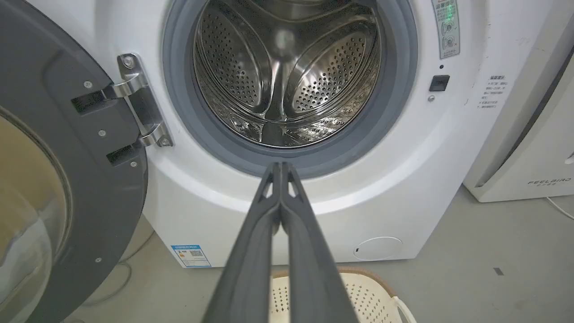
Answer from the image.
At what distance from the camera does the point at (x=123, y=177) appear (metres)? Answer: 0.297 metres
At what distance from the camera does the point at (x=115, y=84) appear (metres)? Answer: 0.285 metres
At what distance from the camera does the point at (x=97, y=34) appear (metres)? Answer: 0.247 metres
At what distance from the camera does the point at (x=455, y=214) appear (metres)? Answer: 0.683 metres
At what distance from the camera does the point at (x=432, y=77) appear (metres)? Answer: 0.294 metres
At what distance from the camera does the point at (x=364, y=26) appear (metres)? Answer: 0.594 metres
